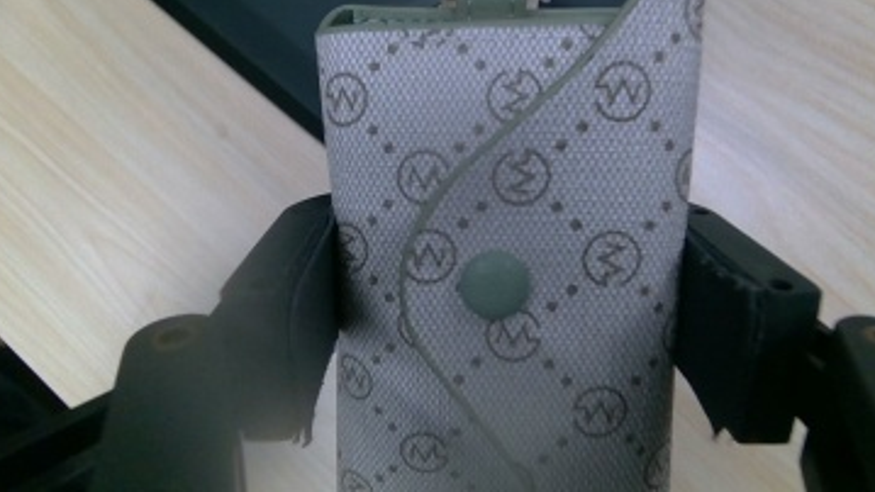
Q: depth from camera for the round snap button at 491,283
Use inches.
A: Around 3.1 inches
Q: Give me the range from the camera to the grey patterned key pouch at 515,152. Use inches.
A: Around 3.0 inches
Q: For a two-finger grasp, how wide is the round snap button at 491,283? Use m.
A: Around 0.010 metres
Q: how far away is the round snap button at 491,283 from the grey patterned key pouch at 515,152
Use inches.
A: Around 0.8 inches
